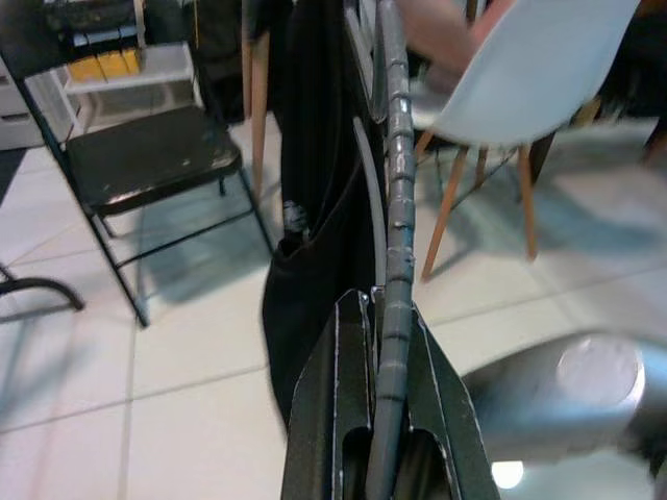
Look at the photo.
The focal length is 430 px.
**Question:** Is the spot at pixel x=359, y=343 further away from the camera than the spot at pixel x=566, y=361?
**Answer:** no

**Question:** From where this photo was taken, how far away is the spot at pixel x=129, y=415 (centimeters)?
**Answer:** 88.5

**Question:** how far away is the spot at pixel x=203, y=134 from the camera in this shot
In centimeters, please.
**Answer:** 106.4

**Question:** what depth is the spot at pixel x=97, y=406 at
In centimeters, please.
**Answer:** 89.6

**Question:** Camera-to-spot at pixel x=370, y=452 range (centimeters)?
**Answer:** 6.4

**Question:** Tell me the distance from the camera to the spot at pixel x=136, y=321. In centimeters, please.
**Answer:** 105.8

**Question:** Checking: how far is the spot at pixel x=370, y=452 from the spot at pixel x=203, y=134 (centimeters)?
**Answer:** 110.5

